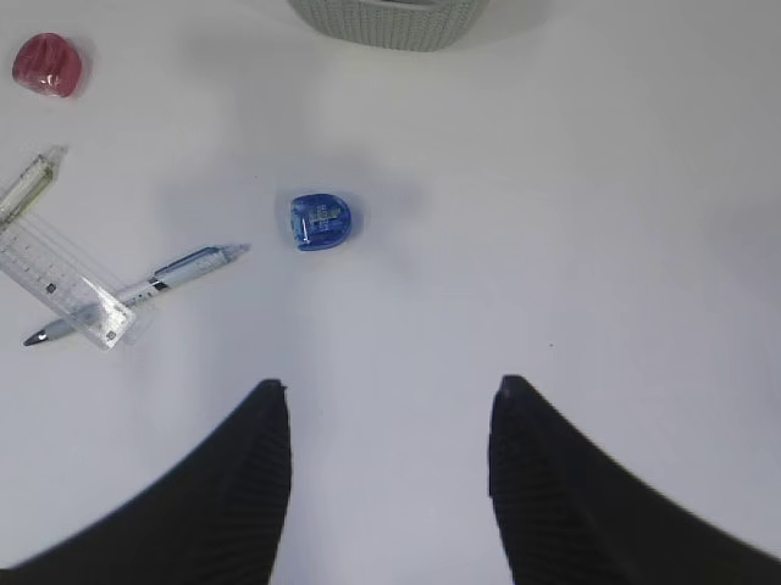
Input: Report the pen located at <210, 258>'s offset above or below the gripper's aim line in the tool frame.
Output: 8.6 cm down.
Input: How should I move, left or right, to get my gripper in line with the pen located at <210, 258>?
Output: Left.
